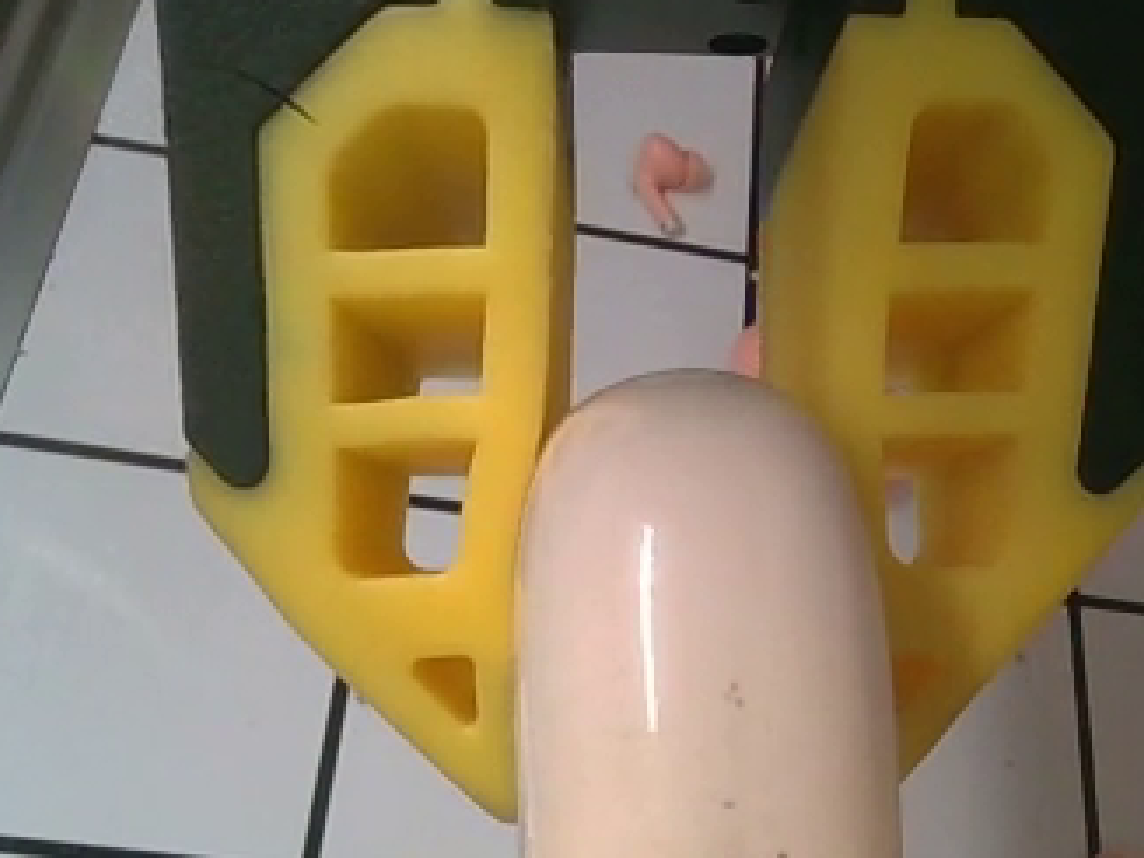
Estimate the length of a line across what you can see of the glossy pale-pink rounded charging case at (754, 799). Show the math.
True span ≈ 2.2 cm
Edge pixels: (518, 812), (896, 792)
Span in pixels = √((896 − 518)² + (812 − 792)²) = 379 px
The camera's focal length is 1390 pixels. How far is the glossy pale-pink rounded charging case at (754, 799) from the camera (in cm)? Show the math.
Depth = focal length × true span ÷ span in pixels = 1390 × 2.2 ÷ 379 = 8.1 cm
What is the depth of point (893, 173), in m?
0.095
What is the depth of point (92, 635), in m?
0.333
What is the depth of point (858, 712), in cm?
7.9
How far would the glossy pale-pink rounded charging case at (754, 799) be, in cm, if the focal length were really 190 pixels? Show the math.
Depth = focal length × true span ÷ span in pixels = 190 × 2.2 ÷ 379 = 1.1 cm
